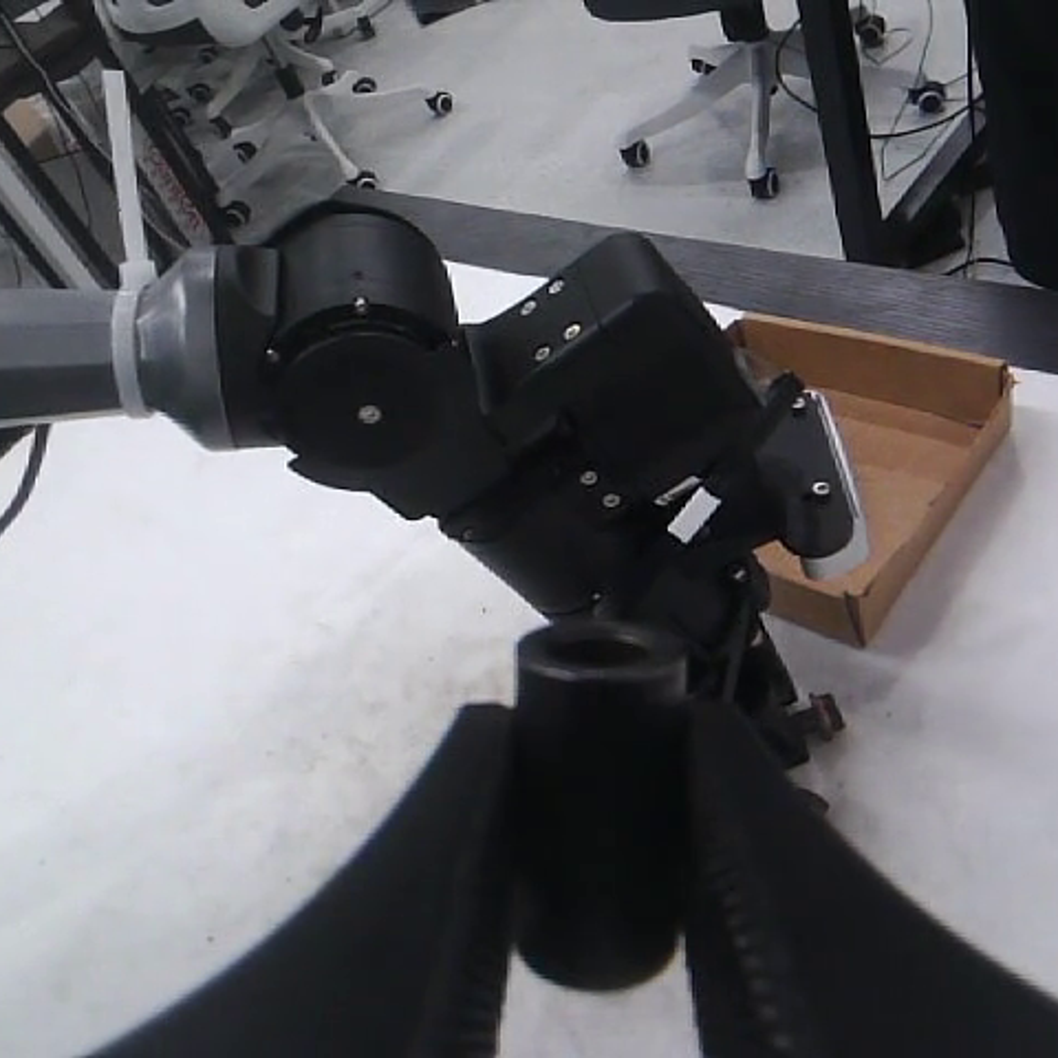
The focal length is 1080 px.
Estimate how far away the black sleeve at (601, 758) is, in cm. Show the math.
Physical size ≈ 3.7 cm
Edges: (601, 620), (601, 990)
Size in the image = 990 − 620 = 370 px
Distance from the camera = focal length × physical size ÷ size in the image = 1080 × 3.7 ÷ 370 = 10.8 cm
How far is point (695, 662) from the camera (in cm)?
37.8
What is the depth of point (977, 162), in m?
1.900
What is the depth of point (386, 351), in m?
0.299
